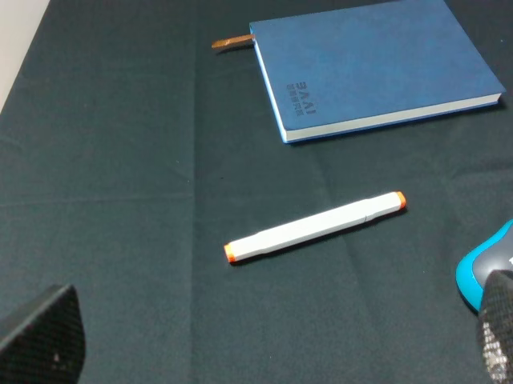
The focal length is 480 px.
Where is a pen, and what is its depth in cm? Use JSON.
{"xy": [314, 228], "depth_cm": 37.5}
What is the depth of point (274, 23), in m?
0.507
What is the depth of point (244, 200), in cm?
40.7
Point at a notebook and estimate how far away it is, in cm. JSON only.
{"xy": [373, 66], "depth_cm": 46.8}
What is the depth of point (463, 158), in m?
0.429
